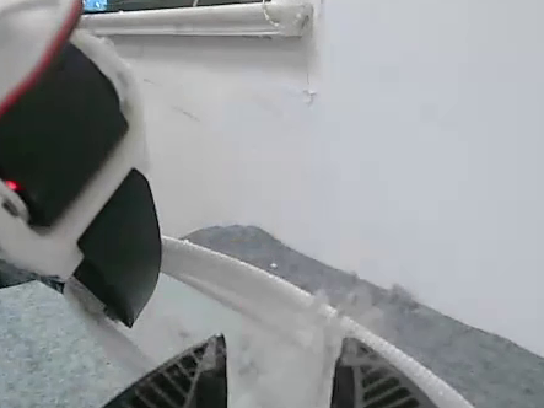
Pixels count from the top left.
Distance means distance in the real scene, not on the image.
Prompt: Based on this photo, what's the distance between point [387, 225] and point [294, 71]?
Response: Approximately 19.5 centimetres

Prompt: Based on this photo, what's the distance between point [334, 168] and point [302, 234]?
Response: Approximately 9.7 centimetres

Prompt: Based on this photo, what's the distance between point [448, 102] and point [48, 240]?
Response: Approximately 42.7 centimetres

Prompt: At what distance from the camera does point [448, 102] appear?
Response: Approximately 48.4 centimetres

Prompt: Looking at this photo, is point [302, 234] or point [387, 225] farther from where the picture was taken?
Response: Point [302, 234]

